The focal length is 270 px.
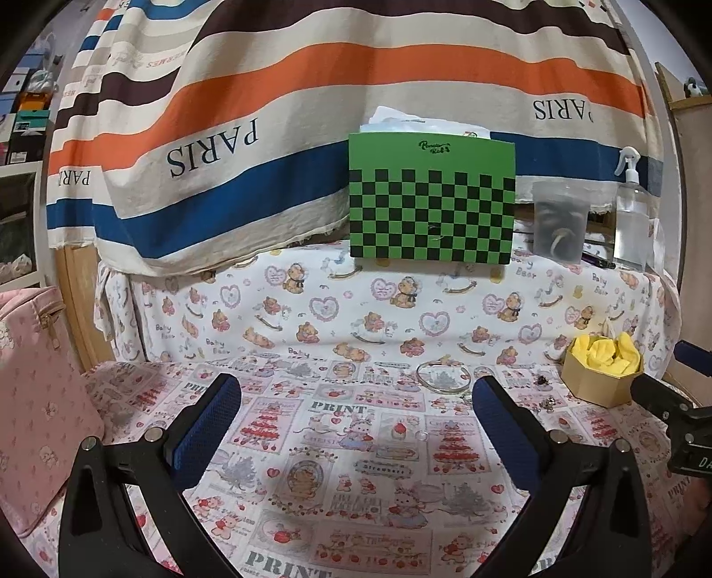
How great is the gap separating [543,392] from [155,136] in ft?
1.832

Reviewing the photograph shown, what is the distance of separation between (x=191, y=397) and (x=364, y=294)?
0.245 m

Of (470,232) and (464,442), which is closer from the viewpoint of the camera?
(464,442)

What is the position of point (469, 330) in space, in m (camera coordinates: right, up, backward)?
(0.139, -0.040, -0.309)

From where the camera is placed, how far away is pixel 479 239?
25.8 centimetres

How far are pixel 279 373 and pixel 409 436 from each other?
178 mm

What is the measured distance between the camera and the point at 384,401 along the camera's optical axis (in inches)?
10.46

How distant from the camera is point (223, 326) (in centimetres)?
35.8

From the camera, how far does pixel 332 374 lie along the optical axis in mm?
321

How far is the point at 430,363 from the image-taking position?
33.6cm

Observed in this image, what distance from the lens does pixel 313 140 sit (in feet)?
0.939

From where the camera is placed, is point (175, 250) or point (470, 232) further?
point (175, 250)

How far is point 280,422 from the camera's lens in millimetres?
234

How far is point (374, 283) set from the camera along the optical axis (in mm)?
311

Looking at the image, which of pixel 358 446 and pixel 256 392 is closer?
pixel 358 446

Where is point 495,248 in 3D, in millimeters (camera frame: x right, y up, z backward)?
(149, 51, -257)

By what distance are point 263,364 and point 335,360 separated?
9.8 centimetres
